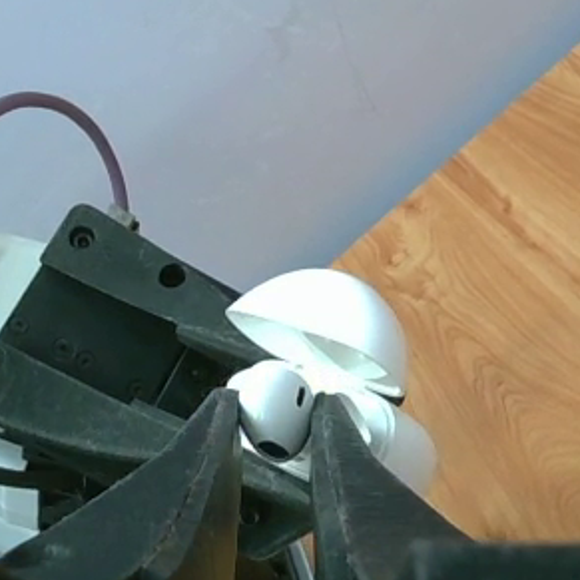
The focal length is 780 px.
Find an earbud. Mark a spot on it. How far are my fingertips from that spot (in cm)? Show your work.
Where the fingertips would meet: pixel (277, 414), depth: about 14.9 cm
Earbud: pixel (274, 397), depth: about 15.2 cm
Ahead = object depth - fingertip depth = 15.2 - 14.9 = 0.3 cm
Right of the fingertips: about -0.1 cm
Down from the fingertips: about -0.3 cm
Distance = sqrt(ahead^2 + right^2 + down^2) = sqrt(0.3^2 + (-0.1)^2 + (-0.3)^2) = 0.4 cm
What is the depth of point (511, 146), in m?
0.64
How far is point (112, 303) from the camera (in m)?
0.24
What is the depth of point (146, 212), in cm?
68.1
